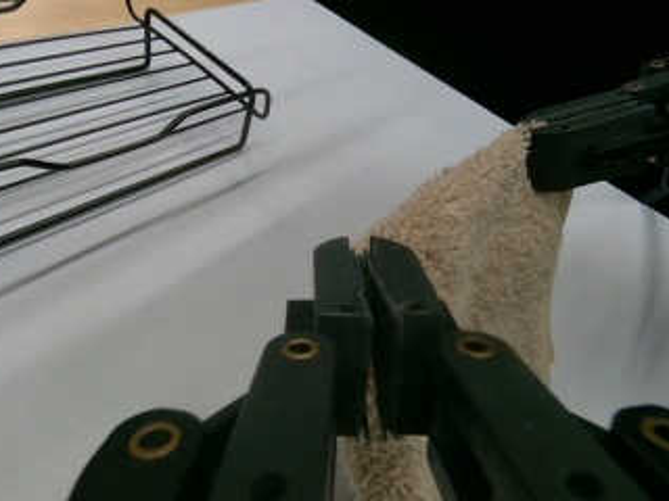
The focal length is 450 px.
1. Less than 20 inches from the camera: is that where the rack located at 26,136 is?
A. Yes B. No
A
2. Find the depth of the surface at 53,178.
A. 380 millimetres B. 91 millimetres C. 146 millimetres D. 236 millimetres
D
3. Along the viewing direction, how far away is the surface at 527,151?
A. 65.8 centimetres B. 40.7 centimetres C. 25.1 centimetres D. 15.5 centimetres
D
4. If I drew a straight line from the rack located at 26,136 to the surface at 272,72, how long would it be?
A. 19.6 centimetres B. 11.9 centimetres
A
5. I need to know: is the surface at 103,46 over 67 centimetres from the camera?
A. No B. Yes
A
